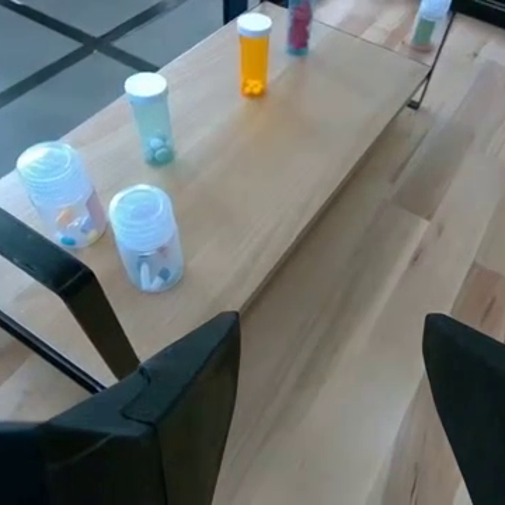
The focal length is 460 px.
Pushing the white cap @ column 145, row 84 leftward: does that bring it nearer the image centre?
no
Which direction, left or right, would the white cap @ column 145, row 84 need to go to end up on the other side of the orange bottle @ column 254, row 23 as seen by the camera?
right
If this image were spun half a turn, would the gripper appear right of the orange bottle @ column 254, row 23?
no
